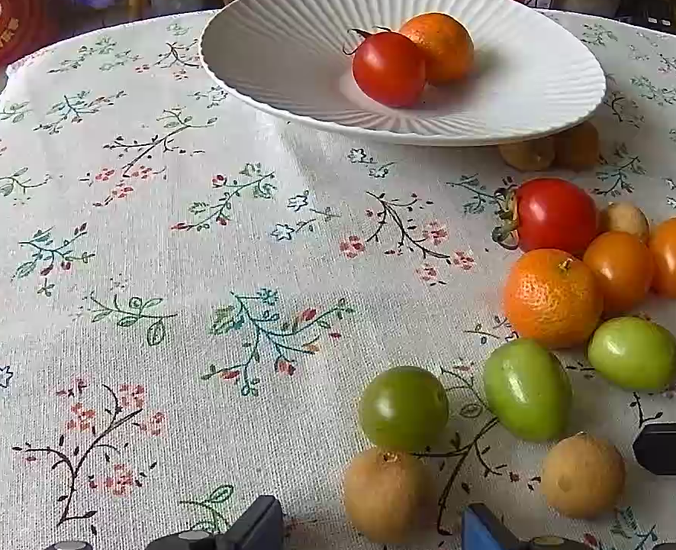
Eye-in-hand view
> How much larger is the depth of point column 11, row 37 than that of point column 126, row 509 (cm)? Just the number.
88.4
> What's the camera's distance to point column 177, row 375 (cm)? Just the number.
18.5
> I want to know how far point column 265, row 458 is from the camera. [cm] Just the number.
16.6
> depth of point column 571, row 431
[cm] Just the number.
17.4
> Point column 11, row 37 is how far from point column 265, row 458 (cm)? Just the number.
127.4
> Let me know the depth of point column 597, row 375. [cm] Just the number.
18.9
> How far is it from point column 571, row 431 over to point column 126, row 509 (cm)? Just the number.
14.6
